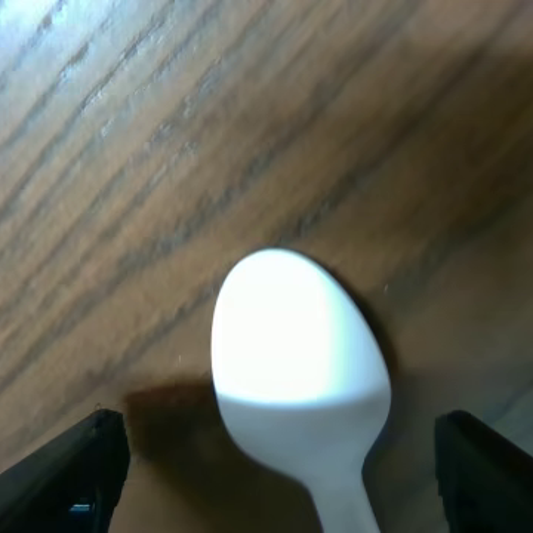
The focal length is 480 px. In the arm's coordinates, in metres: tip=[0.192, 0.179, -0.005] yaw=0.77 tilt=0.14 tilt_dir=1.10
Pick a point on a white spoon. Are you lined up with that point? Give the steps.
White spoon: pixel (301, 372)
Spot straight below the gripper: (267, 431)
Error right in the image ≈ 0.006 m
Error up in the image ≈ 0.014 m
Image right, in the arm's axes = (cos(yaw), sin(yaw)) = (cos(0.77), sin(0.77)) = (0.718, 0.696)
Image up, in the arm's axes = (-sin(yaw), cos(yaw)) = (-0.696, 0.718)
Move = error right × image right + error up × image up = 0.006 × (0.718, 0.696) + 0.014 × (-0.696, 0.718) = (-0.005, 0.014) m
New position = tip + move = (0.192, 0.179) + (-0.005, 0.014) = (0.187, 0.193) m
Length of the move = √((-0.005)² + 0.014²) = 0.015 m
Lined up (within 0.02 m)? 0.015 < 0.02, so yes
